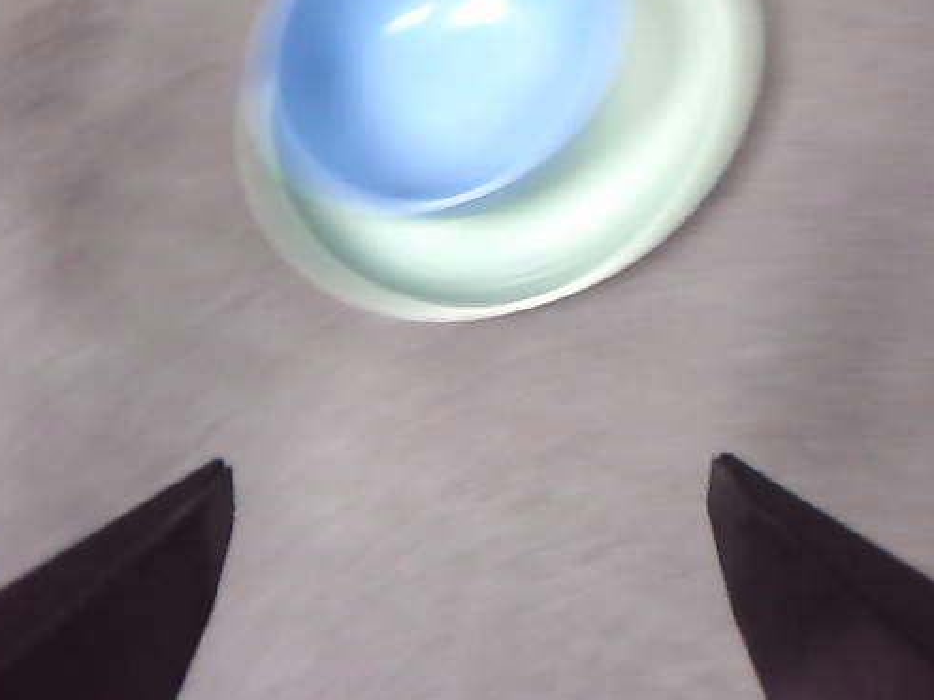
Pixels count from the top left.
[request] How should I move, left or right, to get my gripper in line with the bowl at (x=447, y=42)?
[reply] left
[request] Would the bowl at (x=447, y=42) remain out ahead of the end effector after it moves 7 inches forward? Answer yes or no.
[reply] yes
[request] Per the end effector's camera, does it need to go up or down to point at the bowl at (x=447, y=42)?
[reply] up
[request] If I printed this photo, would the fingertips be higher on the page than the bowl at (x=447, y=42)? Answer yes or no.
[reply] no
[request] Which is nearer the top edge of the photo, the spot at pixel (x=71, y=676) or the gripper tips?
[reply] the gripper tips
